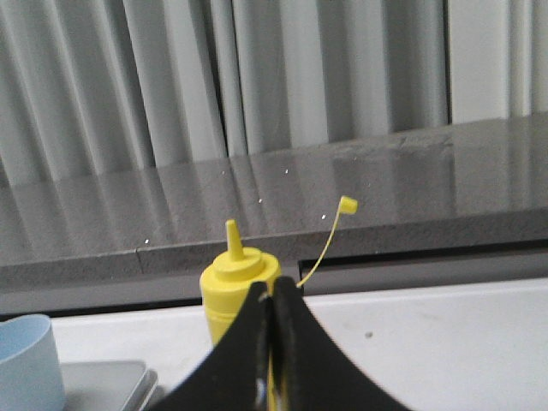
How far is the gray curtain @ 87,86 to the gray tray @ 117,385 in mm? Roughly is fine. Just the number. 984
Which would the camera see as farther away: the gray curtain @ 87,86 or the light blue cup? gray curtain
